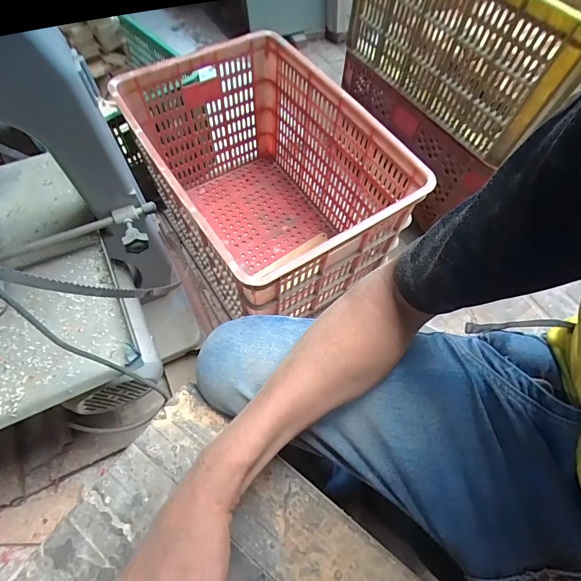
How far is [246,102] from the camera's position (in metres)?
1.036

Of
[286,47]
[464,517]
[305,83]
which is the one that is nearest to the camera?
[464,517]

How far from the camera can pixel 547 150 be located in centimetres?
20.7

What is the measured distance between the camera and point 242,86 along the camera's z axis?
1.028 m

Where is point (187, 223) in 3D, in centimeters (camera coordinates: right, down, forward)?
(-21.6, -14.1, 73.8)

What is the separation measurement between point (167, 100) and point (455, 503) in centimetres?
99.2

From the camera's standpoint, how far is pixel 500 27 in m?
0.656

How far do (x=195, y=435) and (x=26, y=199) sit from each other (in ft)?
1.794

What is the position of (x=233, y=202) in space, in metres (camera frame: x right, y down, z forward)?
(-0.179, -0.276, 1.101)

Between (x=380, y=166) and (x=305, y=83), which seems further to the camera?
(x=305, y=83)

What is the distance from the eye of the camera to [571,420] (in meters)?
0.312

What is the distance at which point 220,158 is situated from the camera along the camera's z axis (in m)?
1.115

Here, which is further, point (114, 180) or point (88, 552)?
point (114, 180)

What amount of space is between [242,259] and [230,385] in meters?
0.649

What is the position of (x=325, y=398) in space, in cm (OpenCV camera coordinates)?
(3.1, 9.5, 30.8)

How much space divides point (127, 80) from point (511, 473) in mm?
970

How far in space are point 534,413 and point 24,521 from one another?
35.21 inches

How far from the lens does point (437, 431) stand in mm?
343

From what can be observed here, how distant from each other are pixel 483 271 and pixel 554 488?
21.4 centimetres

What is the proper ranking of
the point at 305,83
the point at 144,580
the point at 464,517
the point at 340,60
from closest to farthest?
the point at 144,580, the point at 464,517, the point at 305,83, the point at 340,60

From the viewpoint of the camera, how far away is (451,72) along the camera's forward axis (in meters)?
0.779

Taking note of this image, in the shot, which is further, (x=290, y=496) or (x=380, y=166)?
(x=380, y=166)

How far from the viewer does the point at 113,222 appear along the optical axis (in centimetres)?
56.2
